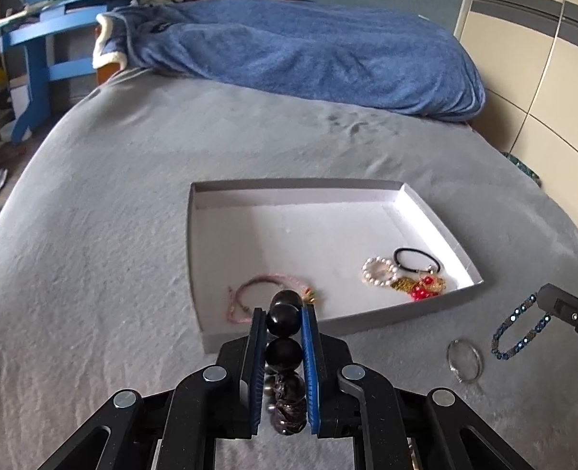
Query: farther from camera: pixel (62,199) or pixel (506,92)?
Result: Pixel (506,92).
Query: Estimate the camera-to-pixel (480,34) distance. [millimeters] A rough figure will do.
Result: Approx. 1279 mm.
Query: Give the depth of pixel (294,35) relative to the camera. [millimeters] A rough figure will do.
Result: Approx. 872 mm.
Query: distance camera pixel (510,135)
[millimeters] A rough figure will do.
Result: Approx. 1230 mm.
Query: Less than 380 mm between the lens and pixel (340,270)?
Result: Yes.
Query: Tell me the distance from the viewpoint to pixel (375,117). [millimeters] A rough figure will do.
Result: Approx. 791 mm.
